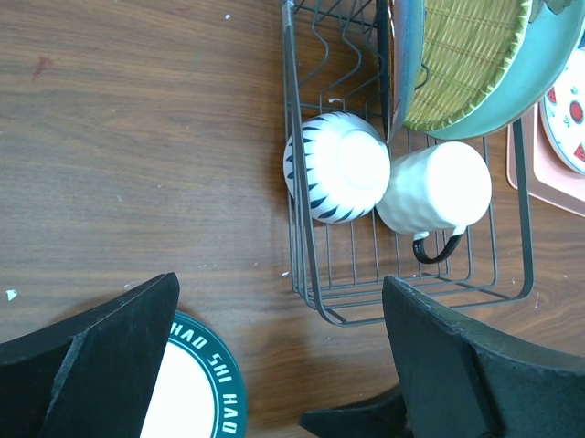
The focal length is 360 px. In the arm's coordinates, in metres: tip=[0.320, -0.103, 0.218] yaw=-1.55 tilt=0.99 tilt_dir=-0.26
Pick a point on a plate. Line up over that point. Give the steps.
Plate: at (553, 36)
Going straight down, the gripper lands at: (201, 266)
Gap right in the picture ≈ 0.258 m
Gap up in the picture ≈ 0.198 m
Picture right, in the arm's axes = (cos(yaw), sin(yaw)) = (cos(-1.55), sin(-1.55)) = (0.021, -1.000)
Picture up, in the arm's axes = (-sin(yaw), cos(yaw)) = (1.000, 0.021)
Move = gap right × picture right + gap up × picture up = 0.258 × (0.021, -1.000) + 0.198 × (1.000, 0.021) = (0.203, -0.254) m
Goal = tip + move = (0.320, -0.103) + (0.203, -0.254) = (0.523, -0.357) m
Distance to move = √(0.203² + (-0.254)²) = 0.325 m
Lined up already (within 0.02 m)? 0.325 ≥ 0.02, so no
